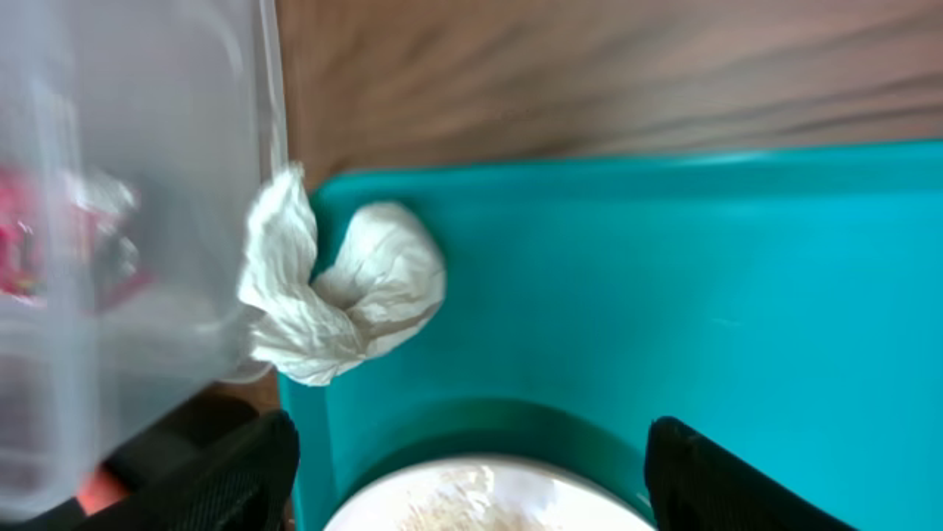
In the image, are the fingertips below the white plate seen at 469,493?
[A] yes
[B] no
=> [B]
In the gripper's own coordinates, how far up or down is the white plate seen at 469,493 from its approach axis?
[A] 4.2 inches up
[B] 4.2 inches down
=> [B]
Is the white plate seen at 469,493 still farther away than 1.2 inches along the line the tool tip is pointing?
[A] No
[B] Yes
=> [B]
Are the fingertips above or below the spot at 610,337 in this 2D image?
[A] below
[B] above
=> [A]
